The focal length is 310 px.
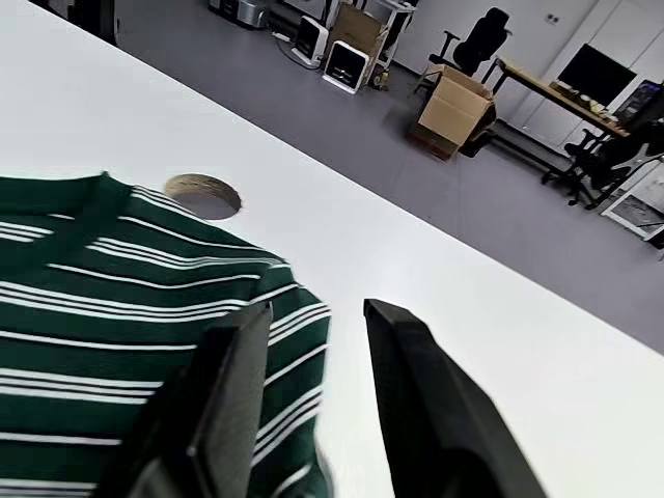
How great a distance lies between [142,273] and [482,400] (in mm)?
197

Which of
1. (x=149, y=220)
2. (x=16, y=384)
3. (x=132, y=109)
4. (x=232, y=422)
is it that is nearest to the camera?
(x=232, y=422)

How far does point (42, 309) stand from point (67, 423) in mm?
64

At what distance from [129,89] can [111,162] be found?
11.7 cm

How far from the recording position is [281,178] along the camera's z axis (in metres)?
0.313

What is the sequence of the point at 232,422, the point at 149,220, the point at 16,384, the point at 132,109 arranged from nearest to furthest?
the point at 232,422 → the point at 16,384 → the point at 149,220 → the point at 132,109

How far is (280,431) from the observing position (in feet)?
0.523

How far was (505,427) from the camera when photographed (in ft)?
0.191

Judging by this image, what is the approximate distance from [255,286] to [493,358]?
0.204 meters

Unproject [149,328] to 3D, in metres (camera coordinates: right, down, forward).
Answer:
(-0.101, 0.031, 0.178)

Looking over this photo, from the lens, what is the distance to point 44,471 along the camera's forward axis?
0.129 meters

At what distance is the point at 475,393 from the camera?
0.064 metres

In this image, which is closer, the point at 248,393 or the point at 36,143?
the point at 248,393

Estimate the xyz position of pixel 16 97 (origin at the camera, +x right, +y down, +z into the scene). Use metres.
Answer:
(-0.260, -0.147, 0.255)

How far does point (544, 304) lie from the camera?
33.6cm

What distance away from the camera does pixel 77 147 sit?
0.247m

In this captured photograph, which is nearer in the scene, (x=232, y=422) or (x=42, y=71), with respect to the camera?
(x=232, y=422)

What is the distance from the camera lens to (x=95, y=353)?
163mm

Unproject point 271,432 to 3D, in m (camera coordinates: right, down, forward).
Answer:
(-0.029, 0.080, 0.158)

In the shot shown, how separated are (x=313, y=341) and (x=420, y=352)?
0.411 feet

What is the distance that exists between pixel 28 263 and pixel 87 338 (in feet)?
0.195

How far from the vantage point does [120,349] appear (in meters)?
0.168

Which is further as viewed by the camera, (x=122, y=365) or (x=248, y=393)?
(x=122, y=365)
